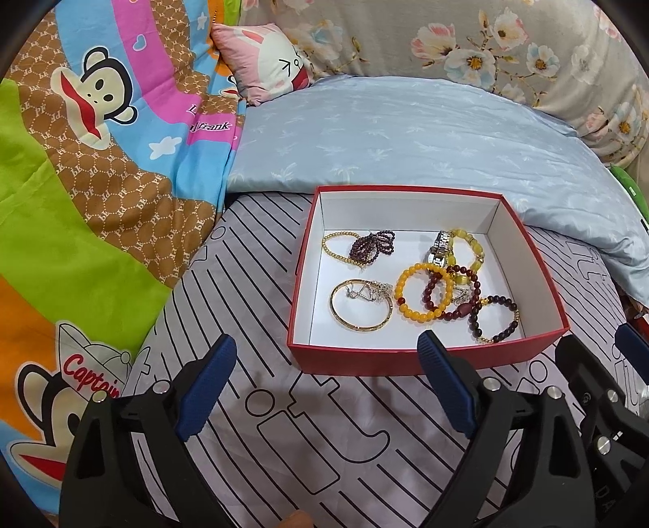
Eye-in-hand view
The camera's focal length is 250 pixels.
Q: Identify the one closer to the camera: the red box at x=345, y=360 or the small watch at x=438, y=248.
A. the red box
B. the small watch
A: A
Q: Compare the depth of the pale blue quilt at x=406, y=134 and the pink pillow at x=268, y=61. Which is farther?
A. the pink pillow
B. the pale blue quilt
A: A
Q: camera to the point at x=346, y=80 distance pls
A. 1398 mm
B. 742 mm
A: B
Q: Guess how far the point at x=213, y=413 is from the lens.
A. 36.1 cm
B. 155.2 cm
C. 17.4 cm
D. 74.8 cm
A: C
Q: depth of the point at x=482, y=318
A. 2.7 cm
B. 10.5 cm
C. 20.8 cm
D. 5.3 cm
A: C
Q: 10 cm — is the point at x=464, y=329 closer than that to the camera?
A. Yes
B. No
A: B
